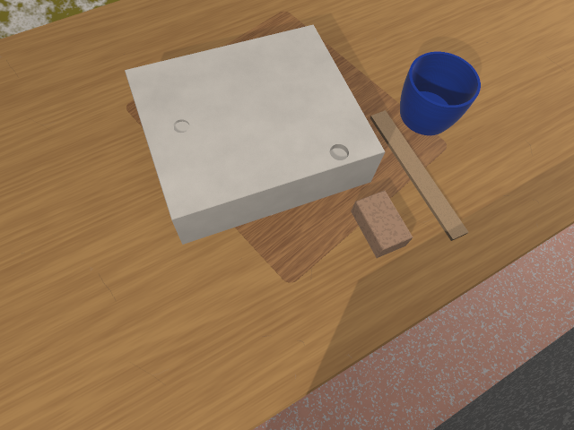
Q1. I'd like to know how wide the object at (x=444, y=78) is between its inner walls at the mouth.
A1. 3 in

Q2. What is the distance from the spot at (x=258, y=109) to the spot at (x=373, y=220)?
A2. 6 in

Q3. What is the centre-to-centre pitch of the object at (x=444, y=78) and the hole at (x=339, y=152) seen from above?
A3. 6 in

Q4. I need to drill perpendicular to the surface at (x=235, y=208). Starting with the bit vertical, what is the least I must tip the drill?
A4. 90°

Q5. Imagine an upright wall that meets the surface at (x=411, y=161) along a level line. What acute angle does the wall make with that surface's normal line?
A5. 0°

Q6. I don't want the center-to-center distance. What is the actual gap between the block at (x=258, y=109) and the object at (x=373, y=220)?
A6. 1 in

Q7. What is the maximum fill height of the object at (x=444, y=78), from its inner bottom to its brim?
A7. 2 in

